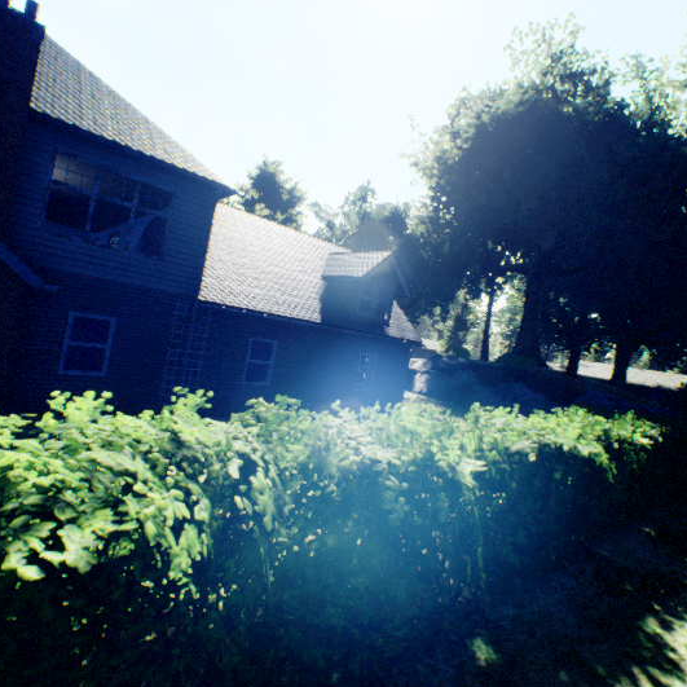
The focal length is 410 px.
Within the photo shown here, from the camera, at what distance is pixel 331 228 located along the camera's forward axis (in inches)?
2572

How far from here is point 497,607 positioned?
5.66 m

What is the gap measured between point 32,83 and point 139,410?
26.8 ft

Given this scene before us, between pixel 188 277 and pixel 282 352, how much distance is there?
162 inches

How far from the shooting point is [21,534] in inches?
82.3

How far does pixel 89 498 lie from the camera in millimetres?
2651

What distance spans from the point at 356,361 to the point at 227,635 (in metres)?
14.0

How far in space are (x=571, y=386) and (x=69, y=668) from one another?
29114mm

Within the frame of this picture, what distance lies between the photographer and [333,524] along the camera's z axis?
13.1 ft

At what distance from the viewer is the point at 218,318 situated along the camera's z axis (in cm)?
1307

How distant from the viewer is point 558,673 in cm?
463

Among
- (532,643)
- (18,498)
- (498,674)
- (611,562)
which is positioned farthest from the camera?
(611,562)

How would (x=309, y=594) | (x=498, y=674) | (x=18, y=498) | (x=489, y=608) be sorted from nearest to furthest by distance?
(x=18, y=498)
(x=309, y=594)
(x=498, y=674)
(x=489, y=608)

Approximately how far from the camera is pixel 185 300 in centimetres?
1236

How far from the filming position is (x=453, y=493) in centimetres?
481

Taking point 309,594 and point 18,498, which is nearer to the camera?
point 18,498

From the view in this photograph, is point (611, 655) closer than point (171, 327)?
Yes

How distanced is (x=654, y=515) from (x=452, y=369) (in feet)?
67.2

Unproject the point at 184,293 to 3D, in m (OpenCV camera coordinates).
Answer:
(-4.65, -1.51, 12.31)

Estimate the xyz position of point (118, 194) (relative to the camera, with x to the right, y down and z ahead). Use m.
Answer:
(-8.05, -5.37, 14.98)

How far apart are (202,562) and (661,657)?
5.93 meters

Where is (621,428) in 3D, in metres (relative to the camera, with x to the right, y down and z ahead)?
(6.30, 1.92, 9.21)

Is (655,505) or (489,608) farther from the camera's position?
(655,505)
